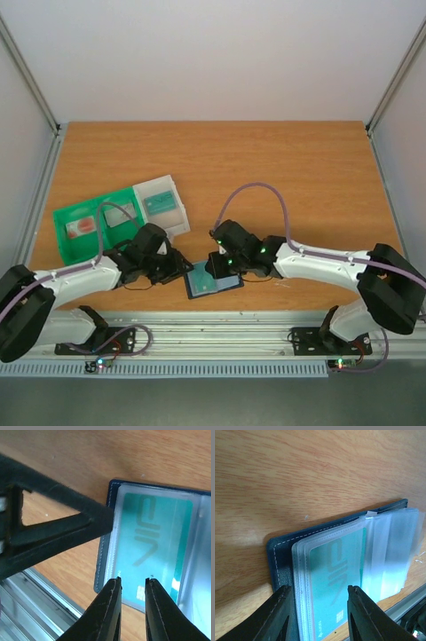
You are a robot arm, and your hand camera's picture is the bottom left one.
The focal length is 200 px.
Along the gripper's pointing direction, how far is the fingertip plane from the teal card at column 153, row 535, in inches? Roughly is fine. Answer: 2
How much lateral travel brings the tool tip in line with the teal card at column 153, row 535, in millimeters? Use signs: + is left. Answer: -15
